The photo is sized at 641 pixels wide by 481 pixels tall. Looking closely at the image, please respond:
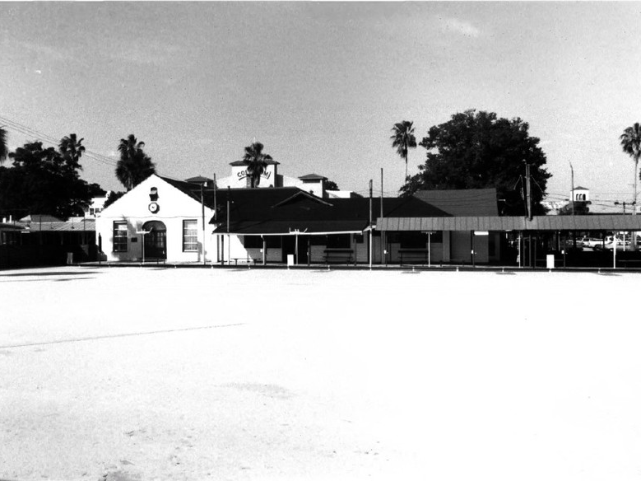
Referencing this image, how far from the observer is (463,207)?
44773 millimetres

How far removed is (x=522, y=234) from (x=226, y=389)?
32.1 meters

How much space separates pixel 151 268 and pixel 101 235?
10213mm

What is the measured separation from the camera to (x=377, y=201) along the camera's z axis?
43102mm

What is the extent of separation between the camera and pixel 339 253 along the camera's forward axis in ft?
127

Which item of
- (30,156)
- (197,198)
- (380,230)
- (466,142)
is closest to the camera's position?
(380,230)

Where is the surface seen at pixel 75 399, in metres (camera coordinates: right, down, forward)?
(-2.65, 1.72, 6.30)

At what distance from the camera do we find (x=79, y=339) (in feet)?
32.9

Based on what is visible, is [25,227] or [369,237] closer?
[369,237]

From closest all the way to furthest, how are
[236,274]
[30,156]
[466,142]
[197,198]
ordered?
[236,274], [197,198], [466,142], [30,156]

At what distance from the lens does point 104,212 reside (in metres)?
43.9

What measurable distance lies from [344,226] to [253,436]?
32.0 meters

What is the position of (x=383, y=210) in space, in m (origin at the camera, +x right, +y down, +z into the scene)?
(4.43, -2.13, 41.29)

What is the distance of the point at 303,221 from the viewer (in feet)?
130

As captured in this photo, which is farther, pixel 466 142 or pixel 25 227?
pixel 466 142

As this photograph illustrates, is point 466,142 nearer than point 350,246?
No

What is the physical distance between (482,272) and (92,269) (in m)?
23.0

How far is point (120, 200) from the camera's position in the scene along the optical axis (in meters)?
43.7

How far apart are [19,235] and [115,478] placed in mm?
52888

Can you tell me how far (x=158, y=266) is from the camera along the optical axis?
3726 centimetres

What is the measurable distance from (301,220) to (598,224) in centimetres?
1854

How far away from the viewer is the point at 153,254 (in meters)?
43.3

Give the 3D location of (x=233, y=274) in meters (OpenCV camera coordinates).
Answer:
(-4.44, 1.74, 29.69)
